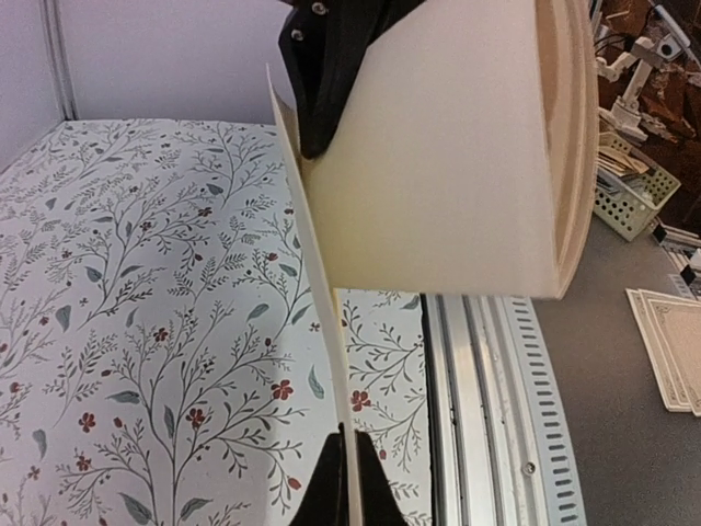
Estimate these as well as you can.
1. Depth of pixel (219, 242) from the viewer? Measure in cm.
39.7
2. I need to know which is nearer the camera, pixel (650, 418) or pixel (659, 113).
pixel (650, 418)
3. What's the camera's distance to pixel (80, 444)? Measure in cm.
21.8
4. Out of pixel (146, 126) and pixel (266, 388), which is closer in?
pixel (266, 388)
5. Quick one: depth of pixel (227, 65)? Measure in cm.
60.6
